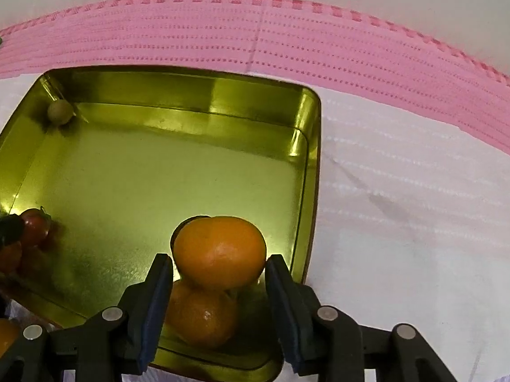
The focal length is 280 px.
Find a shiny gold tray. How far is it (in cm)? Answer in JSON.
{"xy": [158, 147], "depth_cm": 21.0}
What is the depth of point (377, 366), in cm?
6.2
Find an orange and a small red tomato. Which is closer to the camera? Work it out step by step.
Orange: pixel (215, 252), depth ~ 10.6 cm
Small red tomato: pixel (7, 260), depth ~ 15.4 cm
Depths: 10.6 < 15.4
Answer: orange
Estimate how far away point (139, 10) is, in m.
0.300
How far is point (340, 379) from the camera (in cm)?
4.9
